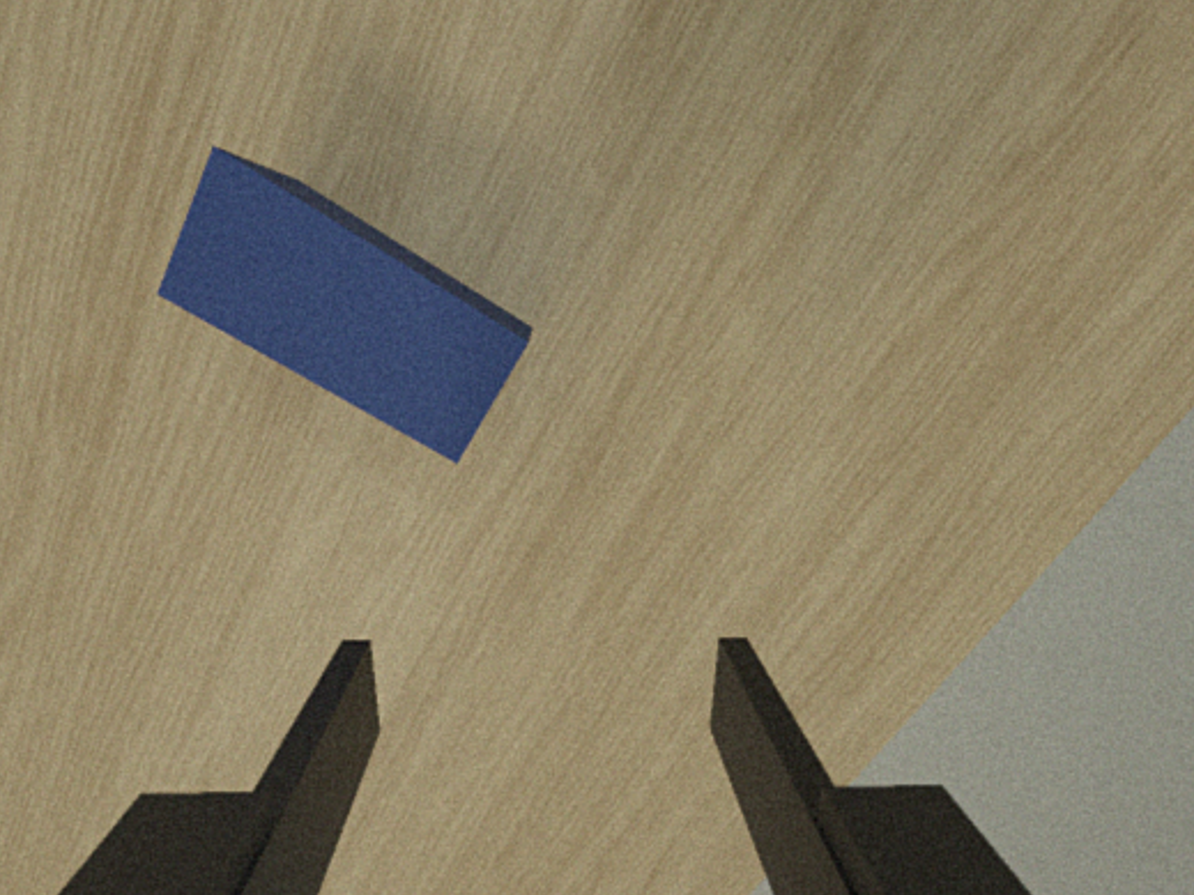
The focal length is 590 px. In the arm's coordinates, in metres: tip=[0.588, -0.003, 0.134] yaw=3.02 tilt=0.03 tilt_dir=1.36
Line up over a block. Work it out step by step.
Block: at (341, 304)
Going straight down, the gripper lands at: (545, 516)
Offset right in the picture ≈ -0.048 m
Offset up in the picture ≈ 0.075 m
Picture right, in the arm's axes = (cos(yaw), sin(yaw)) = (cos(3.02), sin(3.02)) = (-0.993, 0.121)
Picture up, in the arm's axes = (-sin(yaw), cos(yaw)) = (-0.121, -0.993)
Move = offset right × picture right + offset up × picture up = -0.048 × (-0.993, 0.121) + 0.075 × (-0.121, -0.993) = (0.039, -0.080) m
New position = tip + move = (0.588, -0.003) + (0.039, -0.080) = (0.627, -0.083) m
Length of the move = √(0.039² + (-0.080)²) = 0.089 m
Lined up before the move (within 0.02 m)? 0.089 ≥ 0.02, so no
